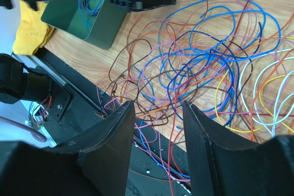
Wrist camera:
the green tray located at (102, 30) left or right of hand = Left
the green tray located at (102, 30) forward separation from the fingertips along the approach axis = 10 inches
